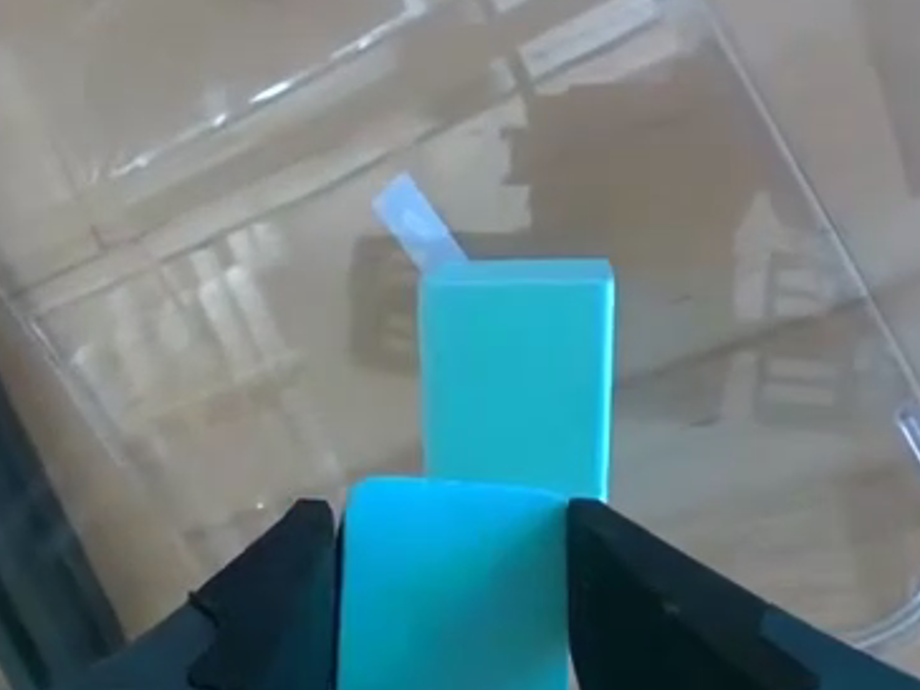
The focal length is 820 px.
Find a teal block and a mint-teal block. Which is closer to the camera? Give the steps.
Teal block: at (453, 602), depth ≈ 9.8 cm
Mint-teal block: at (514, 324), depth ≈ 12.2 cm
Depths: 9.8 < 12.2
Closer: teal block
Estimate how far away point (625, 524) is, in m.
0.097
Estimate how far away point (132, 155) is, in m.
0.174
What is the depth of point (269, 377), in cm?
17.8
